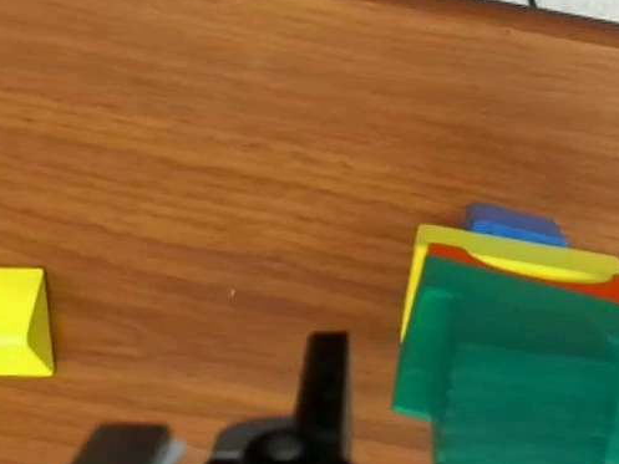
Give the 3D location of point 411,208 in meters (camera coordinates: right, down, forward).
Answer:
(0.036, -0.008, 0.315)

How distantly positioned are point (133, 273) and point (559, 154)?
155 millimetres

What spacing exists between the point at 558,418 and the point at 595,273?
0.096 metres

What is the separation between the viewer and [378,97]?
0.308m

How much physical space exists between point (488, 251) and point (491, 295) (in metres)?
0.061

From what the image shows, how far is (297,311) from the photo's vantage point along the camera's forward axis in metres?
0.328

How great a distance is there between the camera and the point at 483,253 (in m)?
0.258

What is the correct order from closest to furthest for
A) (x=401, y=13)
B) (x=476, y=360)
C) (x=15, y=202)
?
(x=476, y=360) < (x=401, y=13) < (x=15, y=202)

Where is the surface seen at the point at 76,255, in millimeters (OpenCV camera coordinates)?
(-81, 9, 334)

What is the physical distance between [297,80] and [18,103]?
95 mm

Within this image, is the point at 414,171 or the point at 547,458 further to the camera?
the point at 414,171

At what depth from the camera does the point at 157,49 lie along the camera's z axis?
1.032 ft

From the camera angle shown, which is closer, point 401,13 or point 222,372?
point 401,13

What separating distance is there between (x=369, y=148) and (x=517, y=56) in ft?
0.191

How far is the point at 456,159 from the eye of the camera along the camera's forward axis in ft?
1.015

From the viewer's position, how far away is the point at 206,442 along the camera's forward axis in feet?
1.127

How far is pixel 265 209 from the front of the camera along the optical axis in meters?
0.321

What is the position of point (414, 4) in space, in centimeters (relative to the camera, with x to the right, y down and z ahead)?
(3.5, -7.5, 30.3)

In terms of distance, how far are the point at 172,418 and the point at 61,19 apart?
0.476ft

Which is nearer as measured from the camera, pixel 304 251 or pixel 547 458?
pixel 547 458

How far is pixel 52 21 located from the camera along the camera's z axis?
1.041ft

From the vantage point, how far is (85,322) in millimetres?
339

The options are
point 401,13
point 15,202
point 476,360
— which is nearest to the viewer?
point 476,360
